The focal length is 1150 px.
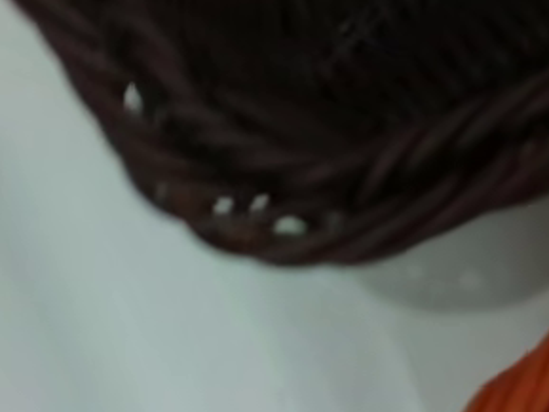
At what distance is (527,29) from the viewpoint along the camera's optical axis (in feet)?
0.853

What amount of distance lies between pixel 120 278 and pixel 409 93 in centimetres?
7.7

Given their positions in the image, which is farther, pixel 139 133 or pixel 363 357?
pixel 363 357

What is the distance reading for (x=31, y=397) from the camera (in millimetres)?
253

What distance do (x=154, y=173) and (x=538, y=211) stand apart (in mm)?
120

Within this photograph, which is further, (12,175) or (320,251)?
(12,175)

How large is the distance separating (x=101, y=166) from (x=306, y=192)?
0.107 metres

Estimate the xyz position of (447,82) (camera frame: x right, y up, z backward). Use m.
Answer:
(0.039, 0.028, -0.258)

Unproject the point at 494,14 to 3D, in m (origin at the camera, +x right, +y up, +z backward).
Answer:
(0.050, 0.043, -0.261)

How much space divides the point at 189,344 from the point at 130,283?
1.9cm

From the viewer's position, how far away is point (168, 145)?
16.4 cm

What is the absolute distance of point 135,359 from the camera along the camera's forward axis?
254 millimetres

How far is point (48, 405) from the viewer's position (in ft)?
0.828

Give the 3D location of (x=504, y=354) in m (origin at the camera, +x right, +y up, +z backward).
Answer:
(0.050, -0.033, -0.251)

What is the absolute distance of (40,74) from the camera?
0.878 ft

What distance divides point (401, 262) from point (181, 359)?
5.3cm

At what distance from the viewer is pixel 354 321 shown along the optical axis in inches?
9.98

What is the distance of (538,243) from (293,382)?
63 millimetres

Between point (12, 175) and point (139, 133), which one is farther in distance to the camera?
point (12, 175)

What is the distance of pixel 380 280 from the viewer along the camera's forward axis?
25.5 cm

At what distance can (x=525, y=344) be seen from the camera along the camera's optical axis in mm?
251
